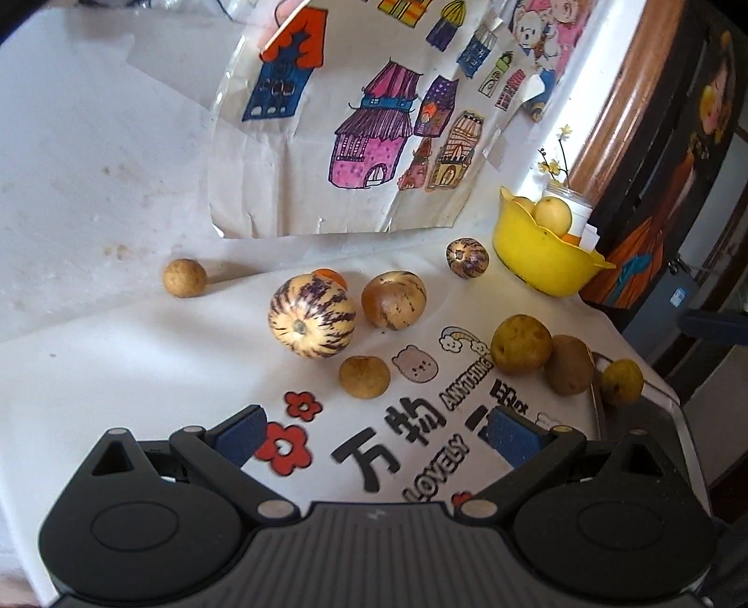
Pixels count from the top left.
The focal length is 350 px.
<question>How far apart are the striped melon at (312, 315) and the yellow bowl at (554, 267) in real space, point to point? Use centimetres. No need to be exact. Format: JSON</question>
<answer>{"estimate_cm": 39}</answer>
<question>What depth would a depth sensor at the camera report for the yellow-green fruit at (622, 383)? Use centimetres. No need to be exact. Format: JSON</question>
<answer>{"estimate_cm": 30}</answer>
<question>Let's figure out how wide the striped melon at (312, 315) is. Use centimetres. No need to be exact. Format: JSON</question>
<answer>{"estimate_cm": 5}</answer>
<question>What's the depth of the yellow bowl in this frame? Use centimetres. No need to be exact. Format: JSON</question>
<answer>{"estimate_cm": 44}</answer>
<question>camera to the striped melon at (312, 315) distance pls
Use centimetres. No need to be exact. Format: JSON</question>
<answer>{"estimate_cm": 19}</answer>
